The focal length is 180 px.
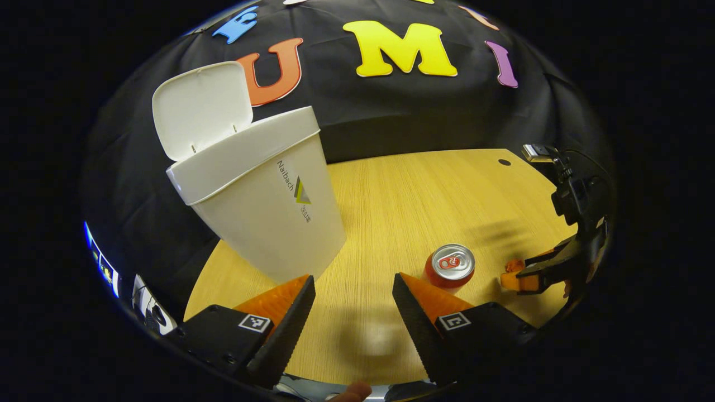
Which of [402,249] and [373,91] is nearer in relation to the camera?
[402,249]

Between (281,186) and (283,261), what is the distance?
0.107 m

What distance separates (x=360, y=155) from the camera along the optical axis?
589 mm

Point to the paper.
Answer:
(513, 266)

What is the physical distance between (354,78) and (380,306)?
62.0 centimetres

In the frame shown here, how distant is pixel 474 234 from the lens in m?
0.292

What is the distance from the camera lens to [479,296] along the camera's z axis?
192 millimetres

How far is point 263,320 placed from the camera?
0.064 m

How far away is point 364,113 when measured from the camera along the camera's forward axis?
473mm

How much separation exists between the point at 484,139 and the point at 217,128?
2.618 feet

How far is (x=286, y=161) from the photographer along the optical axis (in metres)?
0.175

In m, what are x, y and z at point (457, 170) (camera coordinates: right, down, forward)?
(0.315, -0.123, 0.481)

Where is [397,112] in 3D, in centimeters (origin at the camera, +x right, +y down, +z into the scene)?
(12.6, -32.3, 46.8)

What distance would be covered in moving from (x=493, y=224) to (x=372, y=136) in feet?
1.478

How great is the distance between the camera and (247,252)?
16.1 cm

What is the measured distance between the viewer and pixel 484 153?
527 mm

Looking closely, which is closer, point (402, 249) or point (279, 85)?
point (402, 249)
